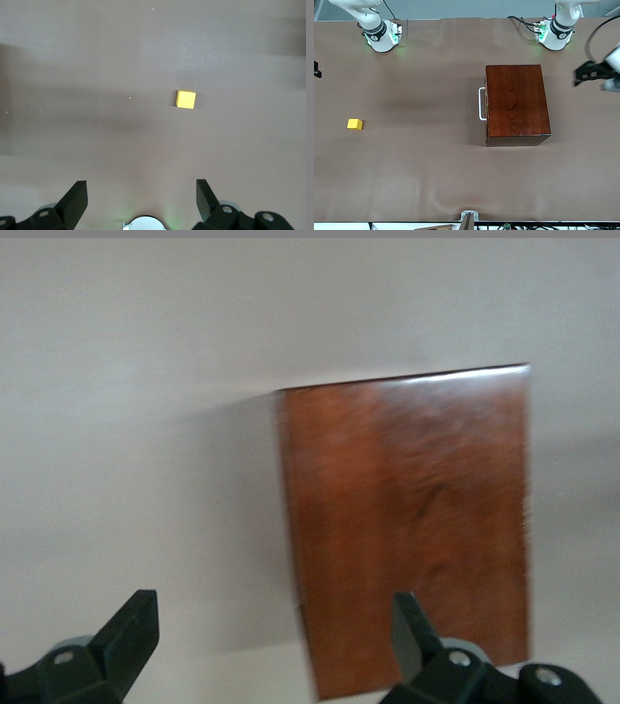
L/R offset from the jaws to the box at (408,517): Right: 125mm
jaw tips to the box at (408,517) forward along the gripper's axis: 254mm
